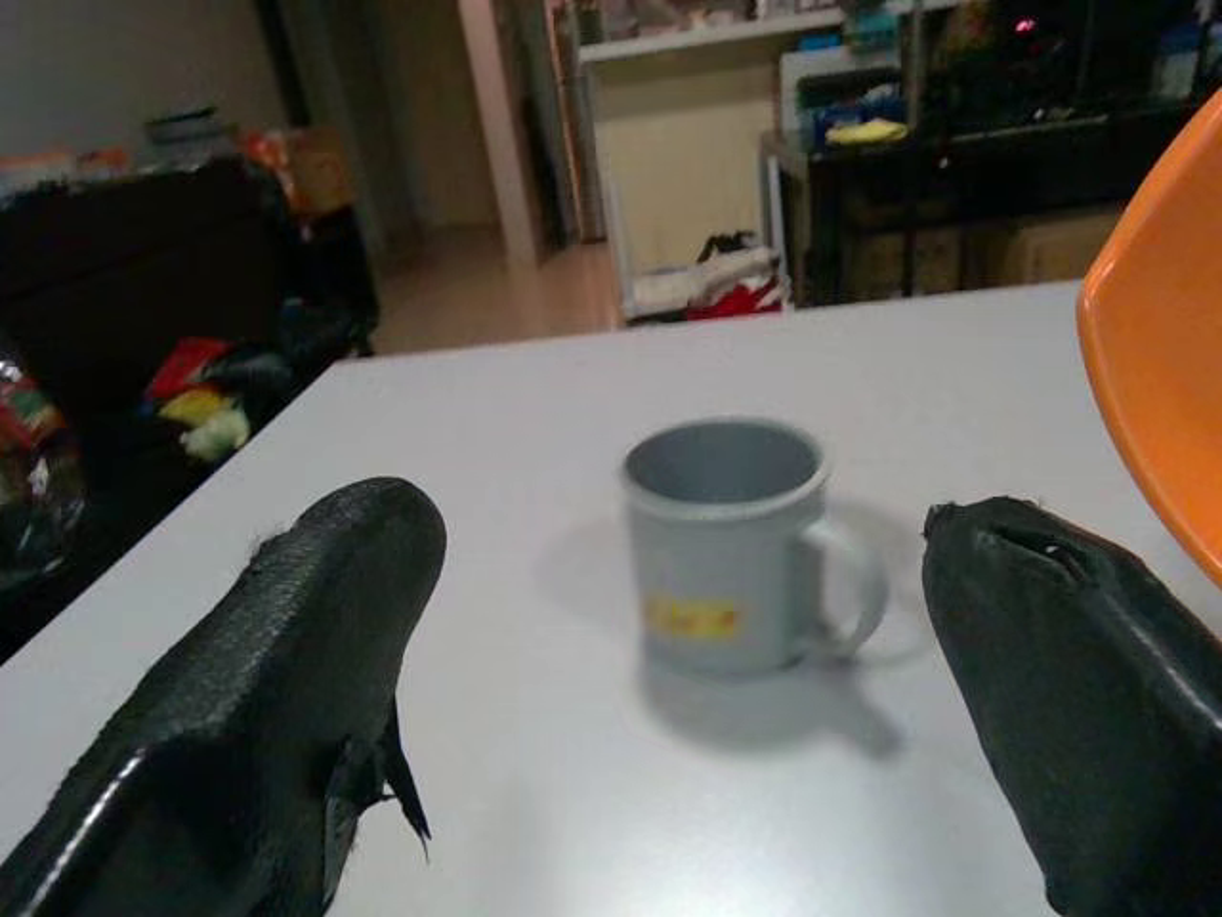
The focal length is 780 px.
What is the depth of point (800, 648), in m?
0.305
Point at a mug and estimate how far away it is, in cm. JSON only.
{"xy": [732, 530], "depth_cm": 27.4}
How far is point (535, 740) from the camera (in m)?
0.291
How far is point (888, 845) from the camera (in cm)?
23.4
